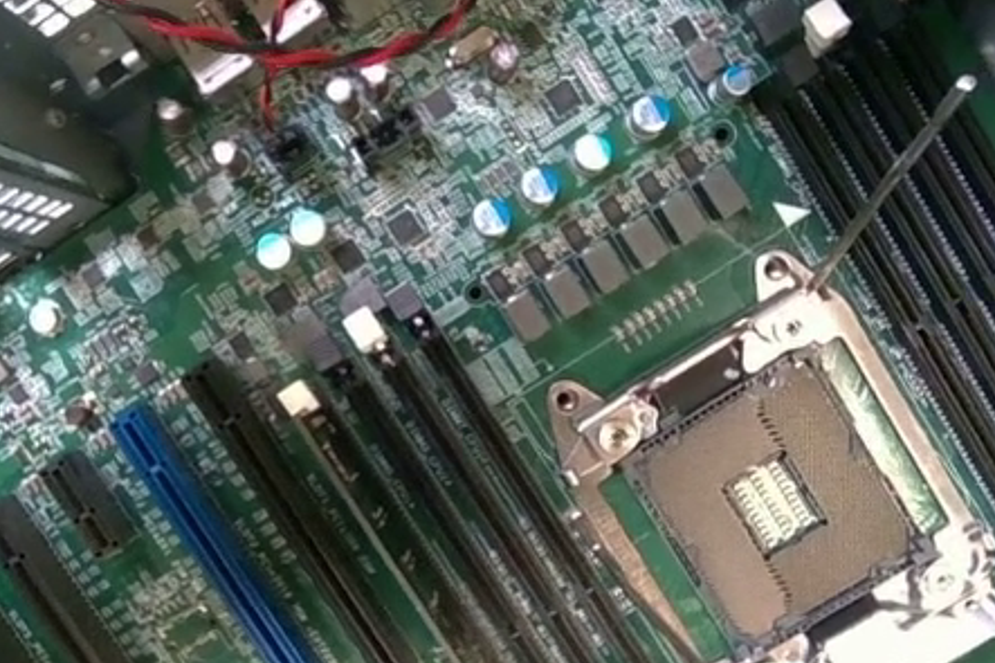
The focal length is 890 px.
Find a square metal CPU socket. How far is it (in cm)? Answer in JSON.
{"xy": [776, 504], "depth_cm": 21.0}
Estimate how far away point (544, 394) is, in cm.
20.9
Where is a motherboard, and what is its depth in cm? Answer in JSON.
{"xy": [450, 389], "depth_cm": 20.3}
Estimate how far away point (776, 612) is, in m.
0.210
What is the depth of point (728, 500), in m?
0.209
